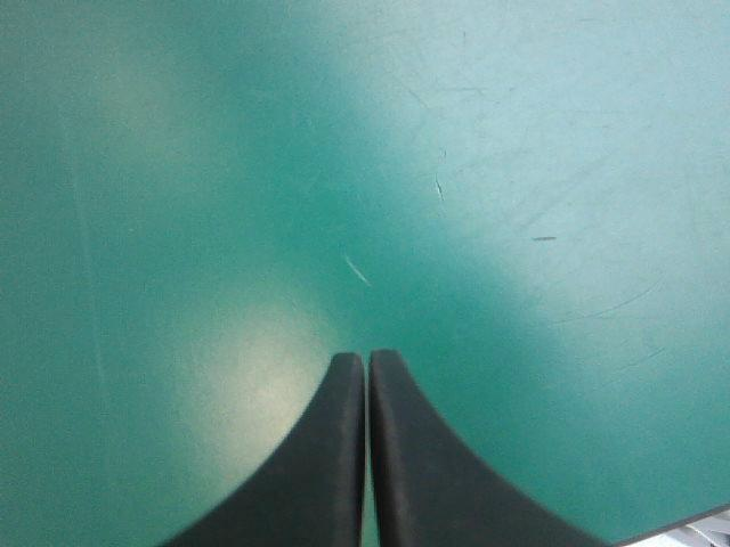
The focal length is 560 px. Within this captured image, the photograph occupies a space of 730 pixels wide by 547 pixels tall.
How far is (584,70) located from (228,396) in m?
0.226

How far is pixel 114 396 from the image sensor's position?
0.959 ft

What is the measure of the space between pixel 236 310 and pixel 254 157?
77 millimetres

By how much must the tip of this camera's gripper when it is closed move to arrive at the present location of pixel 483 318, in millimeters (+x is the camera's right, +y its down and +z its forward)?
(54, 2, 137)

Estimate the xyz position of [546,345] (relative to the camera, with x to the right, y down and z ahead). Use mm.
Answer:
(83, 45, 251)

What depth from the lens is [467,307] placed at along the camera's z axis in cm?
25.8

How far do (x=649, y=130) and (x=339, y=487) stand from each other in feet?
0.755

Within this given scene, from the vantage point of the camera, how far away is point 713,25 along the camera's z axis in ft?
0.790

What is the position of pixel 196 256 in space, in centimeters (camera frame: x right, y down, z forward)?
(-8.3, 0.6, 28.6)

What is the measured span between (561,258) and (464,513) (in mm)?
204

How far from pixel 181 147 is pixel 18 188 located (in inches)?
3.83

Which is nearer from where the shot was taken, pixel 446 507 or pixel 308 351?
pixel 446 507

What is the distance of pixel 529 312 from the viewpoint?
0.829 feet

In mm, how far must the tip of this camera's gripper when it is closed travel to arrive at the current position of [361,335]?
148

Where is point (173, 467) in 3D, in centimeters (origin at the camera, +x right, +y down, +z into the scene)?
(-9.3, 11.1, 28.4)

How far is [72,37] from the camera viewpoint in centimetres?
30.6

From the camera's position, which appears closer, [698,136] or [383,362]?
[383,362]

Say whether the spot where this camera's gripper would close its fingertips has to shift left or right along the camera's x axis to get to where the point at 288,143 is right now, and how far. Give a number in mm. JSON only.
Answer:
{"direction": "left", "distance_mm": 37}

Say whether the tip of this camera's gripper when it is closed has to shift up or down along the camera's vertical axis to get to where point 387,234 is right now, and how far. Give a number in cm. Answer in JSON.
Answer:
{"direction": "up", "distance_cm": 3.7}

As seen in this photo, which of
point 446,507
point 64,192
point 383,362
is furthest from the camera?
point 64,192

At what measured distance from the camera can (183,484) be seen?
283 millimetres

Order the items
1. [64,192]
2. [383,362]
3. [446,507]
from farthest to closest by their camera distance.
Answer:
[64,192] > [383,362] > [446,507]

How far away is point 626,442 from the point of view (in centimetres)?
24.3

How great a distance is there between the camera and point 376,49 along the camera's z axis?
271mm

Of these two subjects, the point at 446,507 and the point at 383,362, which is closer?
the point at 446,507

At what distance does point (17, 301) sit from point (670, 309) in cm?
32.2

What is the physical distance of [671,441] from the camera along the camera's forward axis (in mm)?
239
